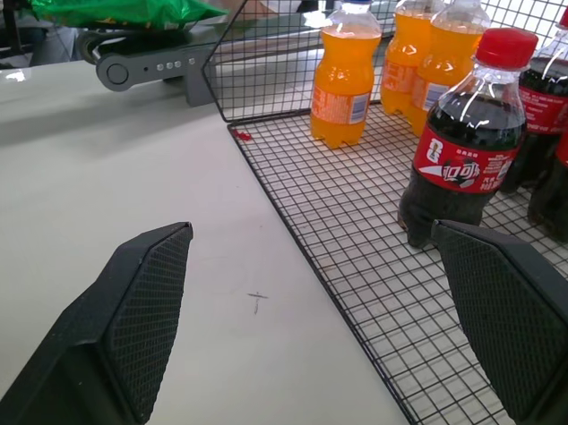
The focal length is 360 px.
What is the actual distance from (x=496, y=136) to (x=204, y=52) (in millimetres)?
351

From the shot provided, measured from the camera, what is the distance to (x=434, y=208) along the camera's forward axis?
0.259 metres

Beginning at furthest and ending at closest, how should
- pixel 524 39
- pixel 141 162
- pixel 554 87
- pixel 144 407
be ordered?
pixel 141 162
pixel 554 87
pixel 524 39
pixel 144 407

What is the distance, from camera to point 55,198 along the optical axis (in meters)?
0.315

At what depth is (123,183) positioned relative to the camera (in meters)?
0.335

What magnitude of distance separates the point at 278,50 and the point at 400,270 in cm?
37.2

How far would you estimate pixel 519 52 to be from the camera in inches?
7.80

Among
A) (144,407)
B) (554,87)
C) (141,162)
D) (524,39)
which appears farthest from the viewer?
(141,162)

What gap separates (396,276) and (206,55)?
0.349 metres

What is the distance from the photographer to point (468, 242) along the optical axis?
3.35 inches

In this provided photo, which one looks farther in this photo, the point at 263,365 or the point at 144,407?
the point at 263,365

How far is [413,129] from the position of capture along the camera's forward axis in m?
0.423

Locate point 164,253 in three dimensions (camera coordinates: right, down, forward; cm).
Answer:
(-2.7, 0.9, 8.0)

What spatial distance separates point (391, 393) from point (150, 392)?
17.3 centimetres

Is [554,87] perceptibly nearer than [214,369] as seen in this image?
No

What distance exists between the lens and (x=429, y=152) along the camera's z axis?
0.240m

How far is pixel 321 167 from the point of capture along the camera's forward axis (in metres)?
0.374

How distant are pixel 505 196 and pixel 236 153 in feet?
0.908

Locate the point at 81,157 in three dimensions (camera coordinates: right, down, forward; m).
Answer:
(-0.212, -0.058, 0.366)

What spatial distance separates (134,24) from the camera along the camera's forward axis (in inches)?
14.85

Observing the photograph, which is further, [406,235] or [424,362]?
[406,235]

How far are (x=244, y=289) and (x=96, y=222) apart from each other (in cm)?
14.4

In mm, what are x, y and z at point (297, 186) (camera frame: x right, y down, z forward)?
(14, -25, 346)
